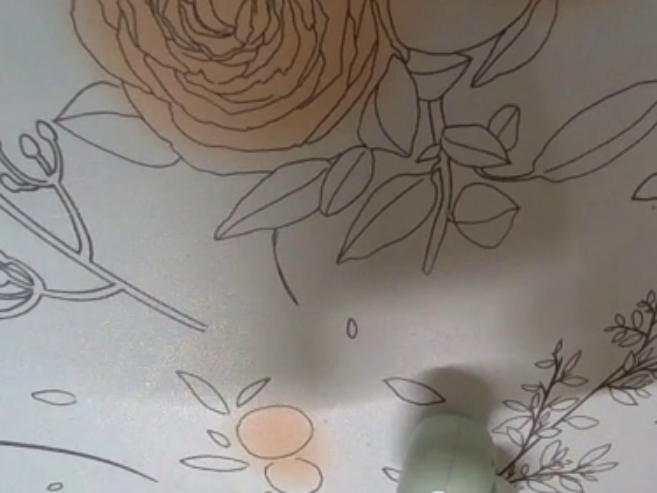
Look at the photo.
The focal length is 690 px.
- how far between the point at (472, 371) and the point at (403, 65)
Give it in m.
- 0.047 metres
- whether the point at (577, 95) is farther from the viewer than the point at (4, 316)
Yes or no?
- no
- Compute the norm of the vector from the point at (4, 316) to the point at (363, 262). Give it in m.
- 0.055 metres
